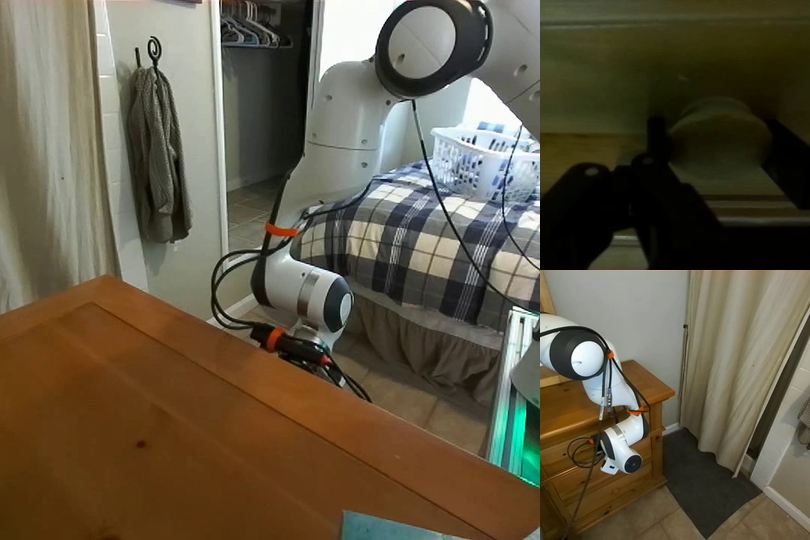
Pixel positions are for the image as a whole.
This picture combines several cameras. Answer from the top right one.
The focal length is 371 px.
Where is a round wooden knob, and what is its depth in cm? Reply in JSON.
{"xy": [719, 153], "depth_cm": 14.6}
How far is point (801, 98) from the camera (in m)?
0.145
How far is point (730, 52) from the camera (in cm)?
13.2
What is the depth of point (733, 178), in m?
0.154
